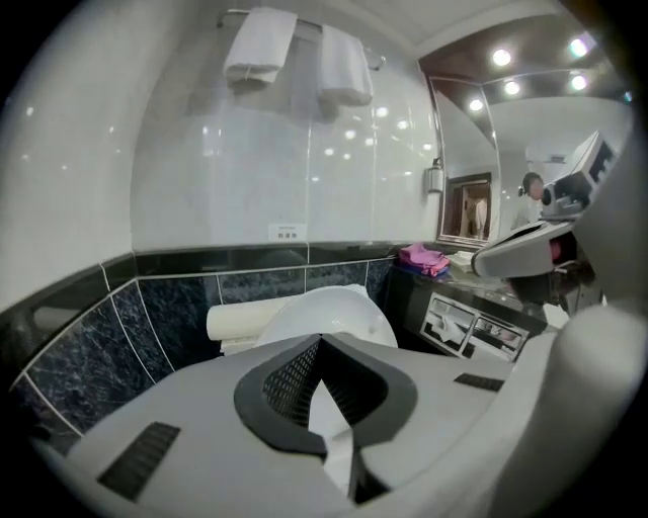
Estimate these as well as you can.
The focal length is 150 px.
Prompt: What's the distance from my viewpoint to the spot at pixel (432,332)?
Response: I'd estimate 41.6 centimeters.

